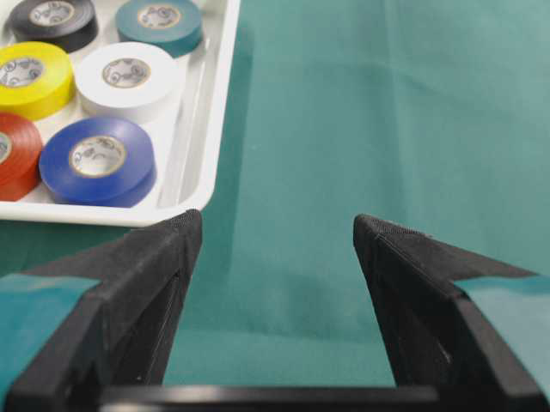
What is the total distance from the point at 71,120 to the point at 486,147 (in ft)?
1.037

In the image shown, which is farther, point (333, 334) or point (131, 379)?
point (333, 334)

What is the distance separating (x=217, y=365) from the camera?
0.994ft

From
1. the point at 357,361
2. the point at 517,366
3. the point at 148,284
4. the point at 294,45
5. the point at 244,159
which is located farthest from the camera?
the point at 294,45

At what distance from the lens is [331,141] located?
16.32 inches

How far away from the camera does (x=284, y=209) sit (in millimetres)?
373

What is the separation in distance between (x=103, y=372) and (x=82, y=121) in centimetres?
32.3

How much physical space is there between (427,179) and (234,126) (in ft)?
0.489

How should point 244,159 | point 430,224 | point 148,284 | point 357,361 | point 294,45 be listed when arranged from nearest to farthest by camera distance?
point 148,284 < point 357,361 < point 430,224 < point 244,159 < point 294,45

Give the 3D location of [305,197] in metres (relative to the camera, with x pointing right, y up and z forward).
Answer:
(0.027, 0.003, 0.380)

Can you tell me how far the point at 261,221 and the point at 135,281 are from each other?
26.2cm

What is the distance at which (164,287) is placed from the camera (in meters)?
0.137

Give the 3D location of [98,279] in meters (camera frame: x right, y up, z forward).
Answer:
(-0.031, -0.015, 0.103)

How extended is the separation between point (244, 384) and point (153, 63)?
0.257 m

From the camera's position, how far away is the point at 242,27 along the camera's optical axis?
50.1 cm

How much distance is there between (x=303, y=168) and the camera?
39.6 centimetres

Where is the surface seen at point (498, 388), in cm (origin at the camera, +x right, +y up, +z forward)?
(3.6, -2.9, 8.4)

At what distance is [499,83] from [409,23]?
4.16 inches

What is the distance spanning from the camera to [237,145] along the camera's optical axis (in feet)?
1.336

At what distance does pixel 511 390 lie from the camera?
8.0cm

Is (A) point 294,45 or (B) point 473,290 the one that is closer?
(B) point 473,290

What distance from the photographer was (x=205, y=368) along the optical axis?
302mm

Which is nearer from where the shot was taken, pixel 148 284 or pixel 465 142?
pixel 148 284
